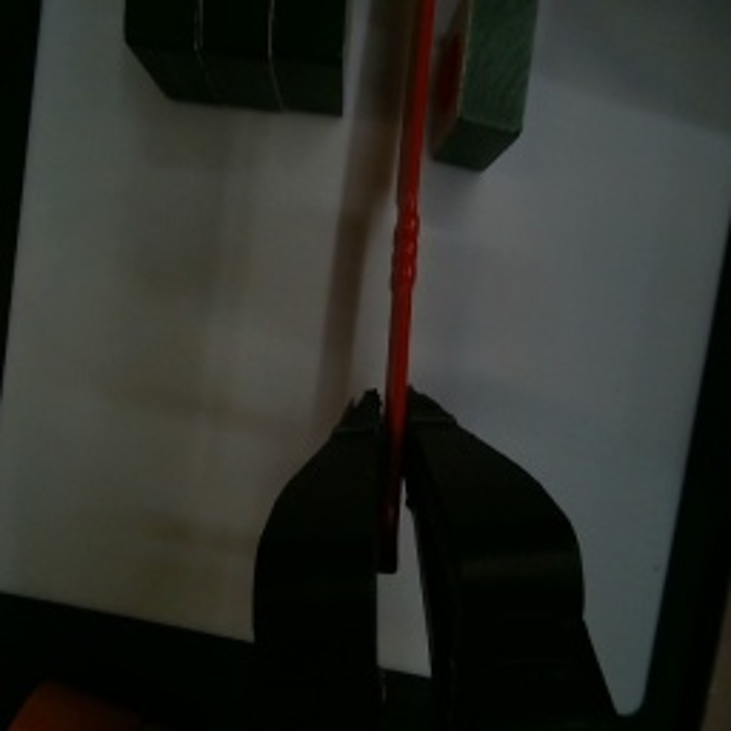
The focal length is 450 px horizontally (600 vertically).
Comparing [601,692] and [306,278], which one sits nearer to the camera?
[601,692]

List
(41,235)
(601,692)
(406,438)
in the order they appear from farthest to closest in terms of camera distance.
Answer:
(41,235)
(406,438)
(601,692)

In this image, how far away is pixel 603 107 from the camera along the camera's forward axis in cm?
16.6

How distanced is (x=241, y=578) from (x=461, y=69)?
0.507ft

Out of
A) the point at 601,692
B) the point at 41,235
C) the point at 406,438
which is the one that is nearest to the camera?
the point at 601,692

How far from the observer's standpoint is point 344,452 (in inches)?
3.95

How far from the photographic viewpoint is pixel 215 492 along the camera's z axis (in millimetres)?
170

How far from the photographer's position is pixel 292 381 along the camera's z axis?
0.17 m

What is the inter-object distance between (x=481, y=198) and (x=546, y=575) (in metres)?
0.12

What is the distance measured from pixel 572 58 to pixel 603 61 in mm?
12

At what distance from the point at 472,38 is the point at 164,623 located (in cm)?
18.9

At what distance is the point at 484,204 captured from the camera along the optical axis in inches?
6.56

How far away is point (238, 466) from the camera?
0.556 ft

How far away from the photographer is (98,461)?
6.56 inches

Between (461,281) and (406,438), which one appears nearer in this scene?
(406,438)

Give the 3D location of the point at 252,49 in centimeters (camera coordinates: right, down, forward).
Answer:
(-3.3, -6.8, 12.6)

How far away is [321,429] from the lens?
0.558ft

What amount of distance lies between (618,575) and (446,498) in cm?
13.6

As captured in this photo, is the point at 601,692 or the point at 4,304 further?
the point at 4,304

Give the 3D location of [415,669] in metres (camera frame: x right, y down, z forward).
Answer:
(0.019, 0.092, 0.180)

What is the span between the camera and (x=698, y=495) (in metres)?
0.18

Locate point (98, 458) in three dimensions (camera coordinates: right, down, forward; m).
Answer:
(-0.102, 0.026, 0.167)
